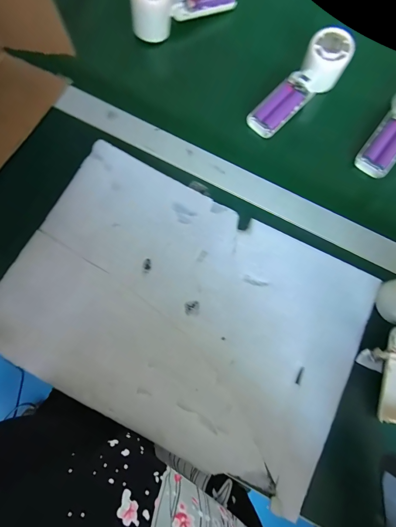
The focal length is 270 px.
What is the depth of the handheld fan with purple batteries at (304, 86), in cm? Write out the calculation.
Opposite edges: (347, 31), (260, 137)
Physical size ≈ 19.6 cm
Size in the image = √((347 - 260)² + (137 - 31)²) = 137 px
Distance = focal length · physical size / size in the image = 270 · 19.6 / 137 = 38.6 cm
